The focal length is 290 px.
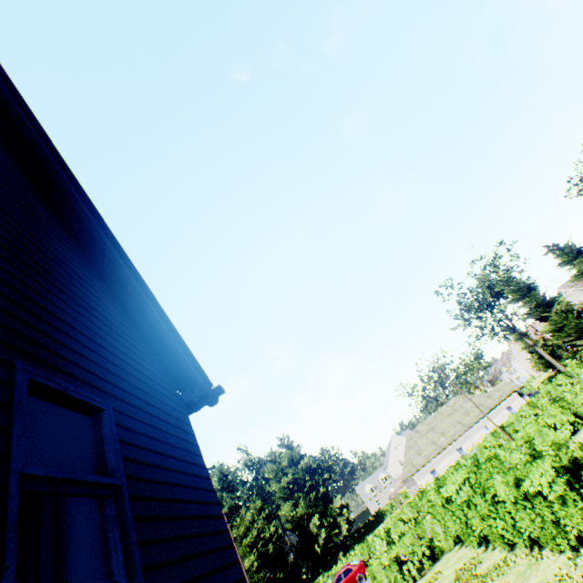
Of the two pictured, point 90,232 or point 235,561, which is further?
point 90,232

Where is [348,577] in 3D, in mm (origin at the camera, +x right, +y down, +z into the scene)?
(4971, 24936, 25453)

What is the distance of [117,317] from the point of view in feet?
13.9

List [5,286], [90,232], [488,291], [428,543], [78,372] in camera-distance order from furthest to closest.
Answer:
1. [488,291]
2. [428,543]
3. [90,232]
4. [78,372]
5. [5,286]

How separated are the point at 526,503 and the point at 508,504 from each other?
1112 mm

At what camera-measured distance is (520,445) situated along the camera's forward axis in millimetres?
19469

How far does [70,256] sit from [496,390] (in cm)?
5783

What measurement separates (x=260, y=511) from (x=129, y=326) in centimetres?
6509

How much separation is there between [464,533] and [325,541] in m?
54.5

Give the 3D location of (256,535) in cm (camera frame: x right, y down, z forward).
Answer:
(-531, 3691, 4416)

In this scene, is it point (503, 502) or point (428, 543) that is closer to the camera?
point (503, 502)

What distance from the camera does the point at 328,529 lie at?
55.3 metres

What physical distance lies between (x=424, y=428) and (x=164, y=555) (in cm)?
5358

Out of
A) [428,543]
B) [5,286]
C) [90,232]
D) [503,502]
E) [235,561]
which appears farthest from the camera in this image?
[428,543]

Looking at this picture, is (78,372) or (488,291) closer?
(78,372)

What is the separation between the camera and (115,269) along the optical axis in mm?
4551

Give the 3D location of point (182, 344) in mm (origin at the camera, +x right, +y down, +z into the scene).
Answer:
(-1856, 908, 4969)

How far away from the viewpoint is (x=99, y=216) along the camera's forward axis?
4.42 m

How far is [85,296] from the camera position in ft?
12.0

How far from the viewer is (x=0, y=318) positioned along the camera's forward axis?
215cm

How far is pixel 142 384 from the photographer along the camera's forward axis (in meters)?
3.79

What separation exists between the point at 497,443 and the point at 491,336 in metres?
18.7

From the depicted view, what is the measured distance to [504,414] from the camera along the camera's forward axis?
42656mm
